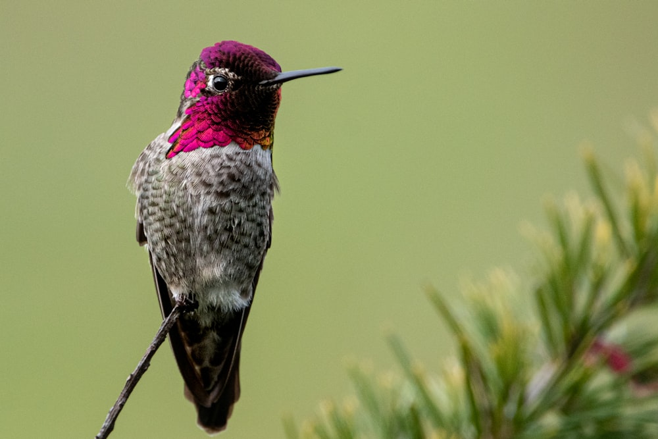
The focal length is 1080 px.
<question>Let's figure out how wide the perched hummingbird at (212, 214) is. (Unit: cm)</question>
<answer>2.9 cm</answer>
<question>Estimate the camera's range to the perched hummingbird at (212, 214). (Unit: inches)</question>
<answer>9.3 in</answer>
